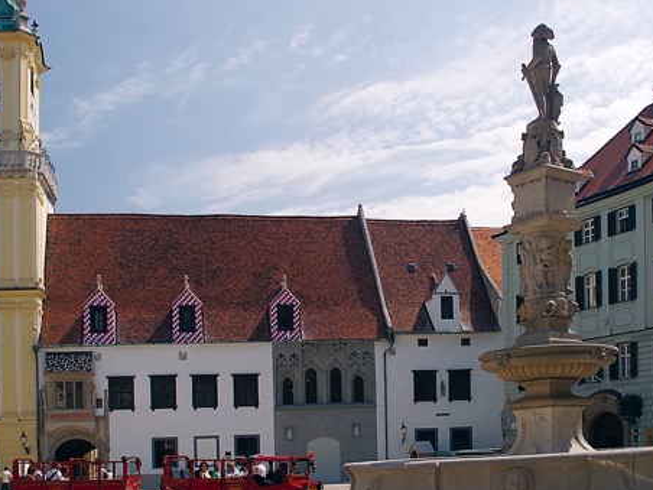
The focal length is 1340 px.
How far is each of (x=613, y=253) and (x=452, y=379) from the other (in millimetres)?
12634

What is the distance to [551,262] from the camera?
1850 centimetres

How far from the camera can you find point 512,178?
62.8ft

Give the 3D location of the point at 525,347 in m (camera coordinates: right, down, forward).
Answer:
(2.68, 1.38, 17.93)

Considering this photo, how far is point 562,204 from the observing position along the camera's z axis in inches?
736

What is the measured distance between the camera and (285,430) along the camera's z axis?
192ft

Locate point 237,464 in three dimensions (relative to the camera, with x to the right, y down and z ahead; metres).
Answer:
(-2.11, 5.22, 31.94)

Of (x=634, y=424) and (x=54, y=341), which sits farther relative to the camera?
(x=54, y=341)

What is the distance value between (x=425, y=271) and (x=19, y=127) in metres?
19.4

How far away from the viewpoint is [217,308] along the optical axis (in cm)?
5994

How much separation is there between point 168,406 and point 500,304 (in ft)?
51.3

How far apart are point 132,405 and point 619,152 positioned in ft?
75.9

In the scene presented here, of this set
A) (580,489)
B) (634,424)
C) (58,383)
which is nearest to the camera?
(580,489)

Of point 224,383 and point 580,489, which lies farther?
point 224,383

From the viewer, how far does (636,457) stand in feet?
49.9

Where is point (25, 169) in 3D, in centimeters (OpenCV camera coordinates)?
(-1286, -321, 5807)

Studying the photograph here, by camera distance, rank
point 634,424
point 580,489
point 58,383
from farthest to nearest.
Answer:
1. point 58,383
2. point 634,424
3. point 580,489

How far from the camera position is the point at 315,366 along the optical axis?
59593 mm

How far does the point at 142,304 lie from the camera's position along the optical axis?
2352 inches

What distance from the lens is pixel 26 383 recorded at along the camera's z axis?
5739 cm

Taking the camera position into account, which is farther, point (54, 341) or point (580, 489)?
point (54, 341)

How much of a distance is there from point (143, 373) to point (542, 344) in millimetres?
42014

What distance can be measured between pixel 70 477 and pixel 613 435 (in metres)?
25.7
